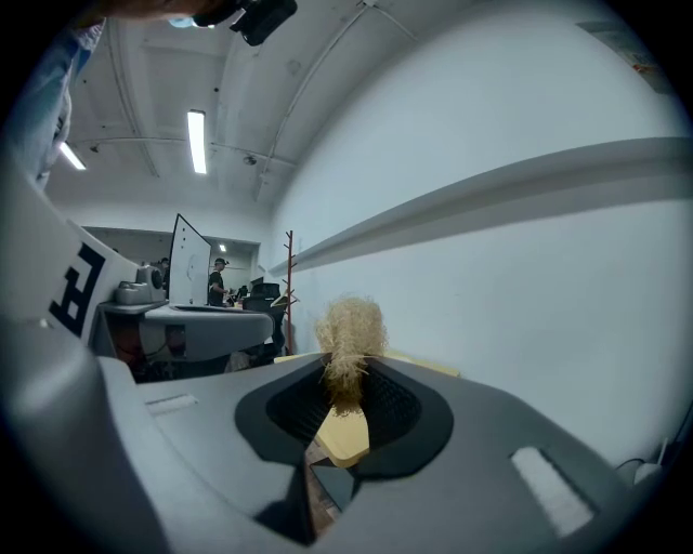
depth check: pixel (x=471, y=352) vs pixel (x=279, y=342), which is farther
pixel (x=279, y=342)
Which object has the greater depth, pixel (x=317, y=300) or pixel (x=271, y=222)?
pixel (x=271, y=222)
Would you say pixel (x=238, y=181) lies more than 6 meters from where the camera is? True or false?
false
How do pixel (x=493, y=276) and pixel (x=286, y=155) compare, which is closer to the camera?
pixel (x=493, y=276)
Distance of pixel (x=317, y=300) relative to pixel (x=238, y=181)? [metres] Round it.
3.0 meters
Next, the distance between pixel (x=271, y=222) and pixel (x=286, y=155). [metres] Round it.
1.6 meters
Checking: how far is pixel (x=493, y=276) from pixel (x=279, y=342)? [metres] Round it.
1.9 meters
